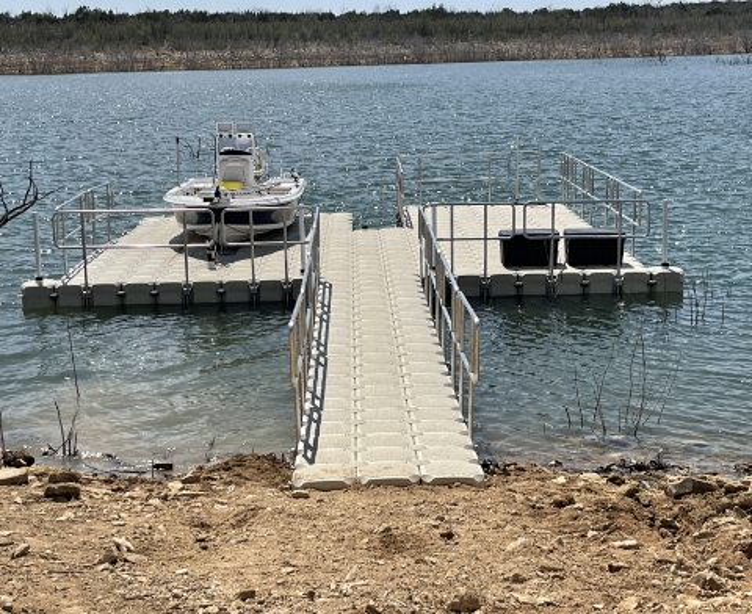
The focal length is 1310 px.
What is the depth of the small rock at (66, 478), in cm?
968.0
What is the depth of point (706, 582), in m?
6.996
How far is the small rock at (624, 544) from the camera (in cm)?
787.3
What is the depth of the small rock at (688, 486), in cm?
932.8
